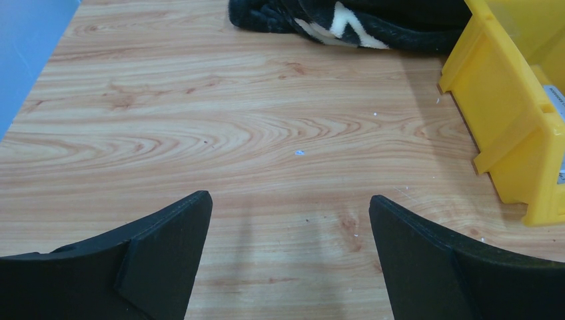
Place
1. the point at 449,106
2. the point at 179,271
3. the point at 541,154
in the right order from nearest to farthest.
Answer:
the point at 179,271 < the point at 541,154 < the point at 449,106

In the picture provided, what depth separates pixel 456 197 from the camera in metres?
0.22

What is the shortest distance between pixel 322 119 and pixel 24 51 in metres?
0.35

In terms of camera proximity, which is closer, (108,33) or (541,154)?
(541,154)

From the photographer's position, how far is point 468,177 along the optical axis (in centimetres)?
23.2

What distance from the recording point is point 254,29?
33.8cm

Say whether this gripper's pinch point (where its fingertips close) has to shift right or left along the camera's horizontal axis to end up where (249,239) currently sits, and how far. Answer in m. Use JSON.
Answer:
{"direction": "left", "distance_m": 0.028}

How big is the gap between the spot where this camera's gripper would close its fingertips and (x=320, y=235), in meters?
0.08

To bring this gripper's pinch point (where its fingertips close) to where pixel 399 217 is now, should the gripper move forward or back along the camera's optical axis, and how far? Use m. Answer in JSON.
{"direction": "back", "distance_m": 0.040}

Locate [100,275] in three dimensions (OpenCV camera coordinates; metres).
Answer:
(-0.044, 0.027, 0.068)

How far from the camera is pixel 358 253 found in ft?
0.68

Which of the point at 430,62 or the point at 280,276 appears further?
the point at 430,62

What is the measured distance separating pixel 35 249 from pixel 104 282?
213mm

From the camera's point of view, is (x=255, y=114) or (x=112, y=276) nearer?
(x=112, y=276)

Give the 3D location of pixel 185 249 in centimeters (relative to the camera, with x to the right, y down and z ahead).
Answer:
(-4.3, 3.7, 12.1)

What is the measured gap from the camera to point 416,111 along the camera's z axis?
269mm

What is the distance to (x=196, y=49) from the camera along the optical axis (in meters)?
0.33

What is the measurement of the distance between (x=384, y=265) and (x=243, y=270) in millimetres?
110

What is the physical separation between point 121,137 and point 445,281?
0.28 meters

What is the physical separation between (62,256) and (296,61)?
0.29 m

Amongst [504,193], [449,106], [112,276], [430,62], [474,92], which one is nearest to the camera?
[112,276]

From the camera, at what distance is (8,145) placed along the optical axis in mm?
268

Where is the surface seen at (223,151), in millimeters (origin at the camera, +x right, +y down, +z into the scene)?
(-57, -10, 255)

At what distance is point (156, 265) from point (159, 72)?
10.55 inches

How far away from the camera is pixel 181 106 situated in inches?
11.17

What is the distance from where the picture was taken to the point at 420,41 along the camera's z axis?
0.28 meters

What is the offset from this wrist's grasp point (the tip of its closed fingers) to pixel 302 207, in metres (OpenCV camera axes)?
(0.012, 0.016, 0.076)
